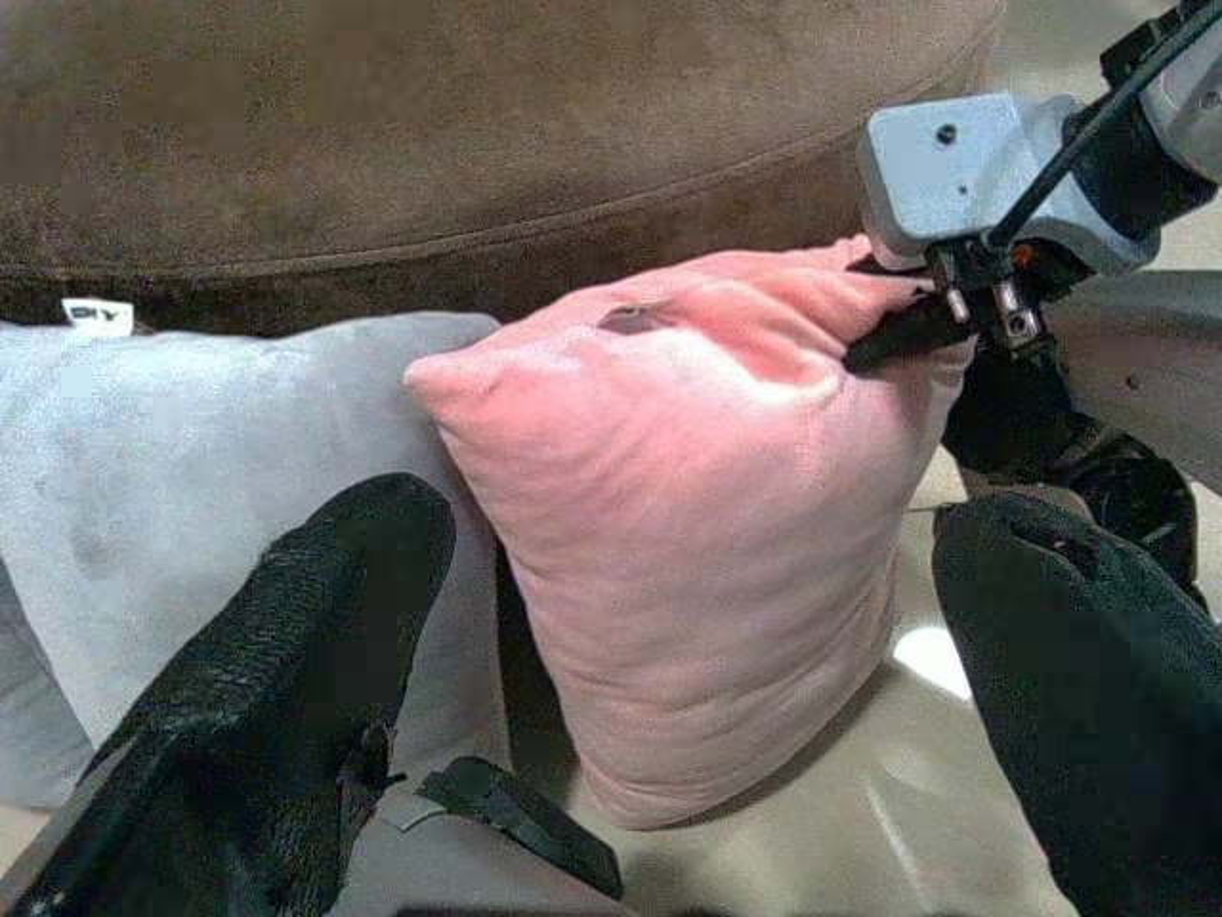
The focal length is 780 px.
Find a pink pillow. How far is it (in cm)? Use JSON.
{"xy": [694, 488], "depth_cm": 31.9}
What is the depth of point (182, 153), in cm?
33.8
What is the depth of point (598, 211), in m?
0.35
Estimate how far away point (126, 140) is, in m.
0.34
